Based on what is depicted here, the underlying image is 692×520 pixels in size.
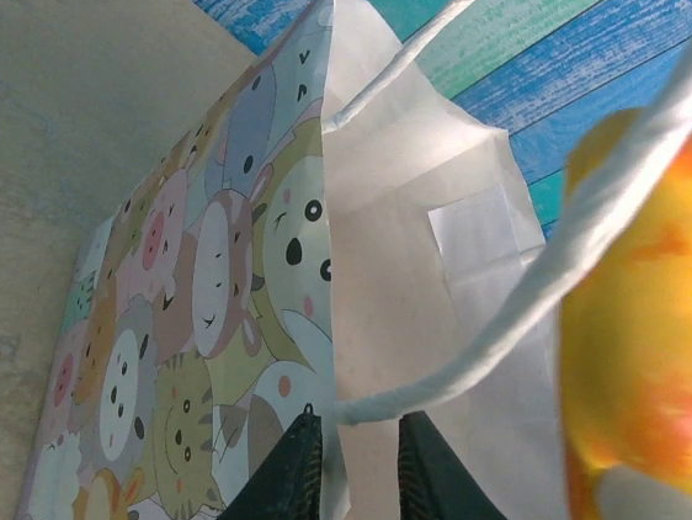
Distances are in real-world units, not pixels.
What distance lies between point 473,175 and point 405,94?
0.06 metres

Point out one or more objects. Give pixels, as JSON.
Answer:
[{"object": "white loop handles", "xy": [602, 207]}]

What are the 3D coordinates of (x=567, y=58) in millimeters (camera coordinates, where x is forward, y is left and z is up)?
(521, -243, 221)

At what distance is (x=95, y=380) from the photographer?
0.723 feet

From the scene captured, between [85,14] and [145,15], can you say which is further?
[145,15]

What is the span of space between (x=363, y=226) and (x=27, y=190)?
0.749 ft

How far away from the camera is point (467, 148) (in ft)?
0.76

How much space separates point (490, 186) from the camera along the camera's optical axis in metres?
0.23

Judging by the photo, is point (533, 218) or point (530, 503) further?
point (533, 218)

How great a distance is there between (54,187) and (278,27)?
30.6 cm

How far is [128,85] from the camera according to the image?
406mm

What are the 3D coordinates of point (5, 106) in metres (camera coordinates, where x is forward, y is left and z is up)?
(0.331, 0.232, 0.104)

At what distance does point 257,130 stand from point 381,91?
0.06m

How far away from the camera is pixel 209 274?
15.8 cm

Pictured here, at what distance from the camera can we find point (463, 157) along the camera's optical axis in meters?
0.23

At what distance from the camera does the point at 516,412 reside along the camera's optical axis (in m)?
0.20

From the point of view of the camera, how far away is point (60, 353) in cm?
28.8

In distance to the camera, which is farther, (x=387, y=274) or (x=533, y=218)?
(x=387, y=274)
